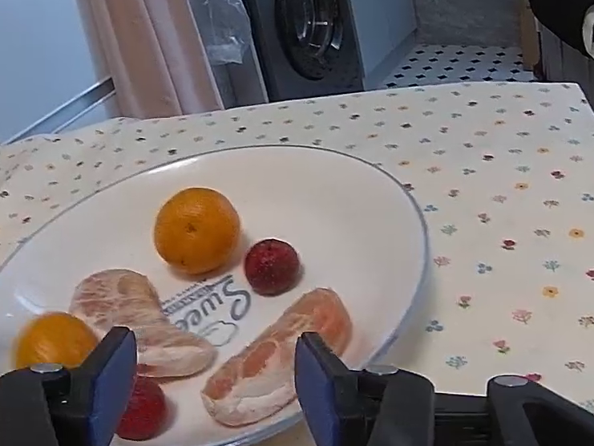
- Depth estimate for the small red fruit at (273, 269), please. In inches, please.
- Close to 10.4 in.
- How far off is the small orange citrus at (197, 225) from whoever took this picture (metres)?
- Roughly 0.282 m.
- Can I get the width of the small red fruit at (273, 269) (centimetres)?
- It measures about 2.5 cm.
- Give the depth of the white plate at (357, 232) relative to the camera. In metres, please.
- Estimated at 0.269 m.
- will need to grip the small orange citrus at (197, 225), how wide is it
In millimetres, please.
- That'd be about 43 mm.
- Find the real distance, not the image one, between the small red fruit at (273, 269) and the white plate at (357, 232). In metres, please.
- Looks like 0.043 m.
